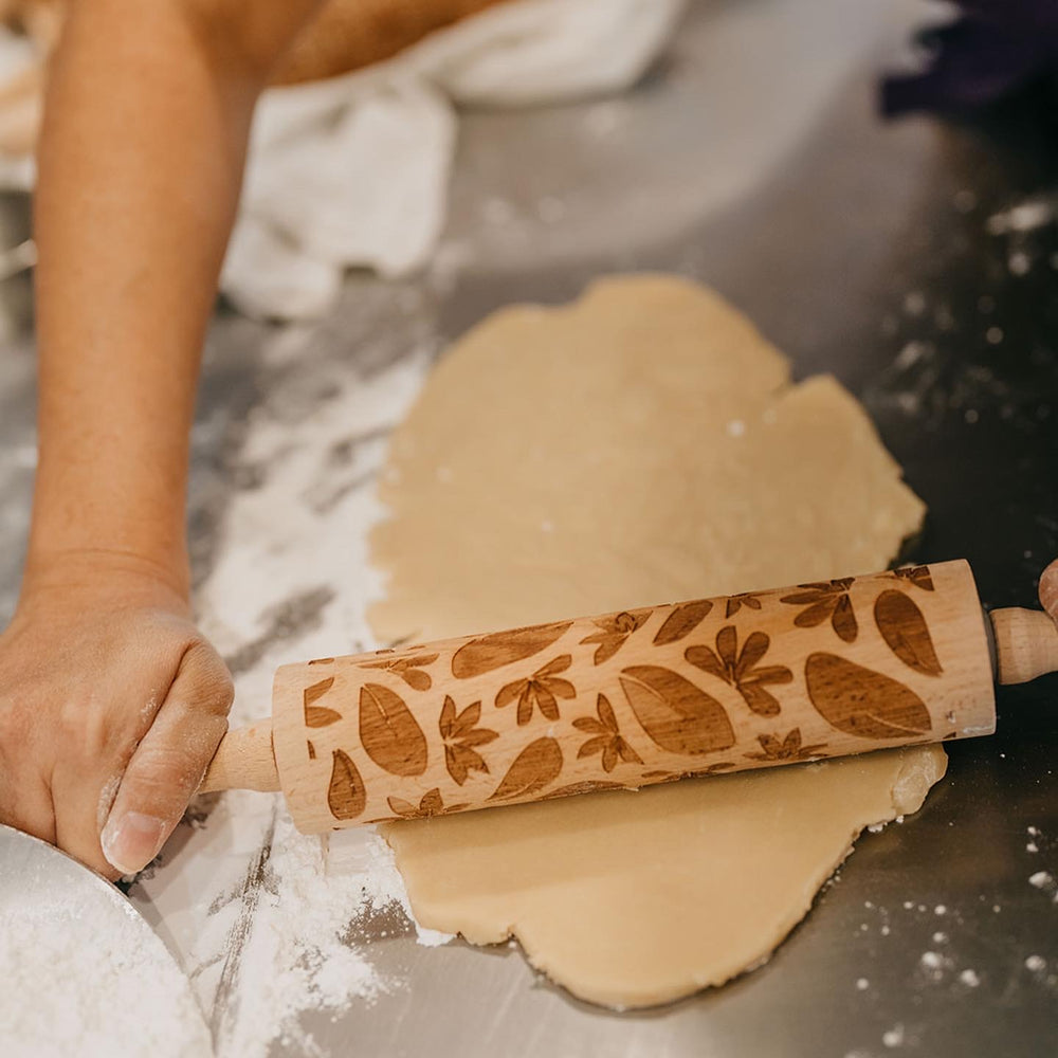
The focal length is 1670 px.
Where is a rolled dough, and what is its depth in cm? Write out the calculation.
Location: (631, 525)
Endpoints: (620, 281), (652, 1001)
Span in the image = √((652 − 620)² + (1001 − 281)²) = 721 px
True span ≈ 23.0 cm
Distance = focal length × true span / span in the image = 1670 × 23.0 / 721 = 53.3 cm
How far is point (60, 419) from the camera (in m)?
0.50
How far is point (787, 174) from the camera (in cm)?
68.9
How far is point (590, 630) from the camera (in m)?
0.45
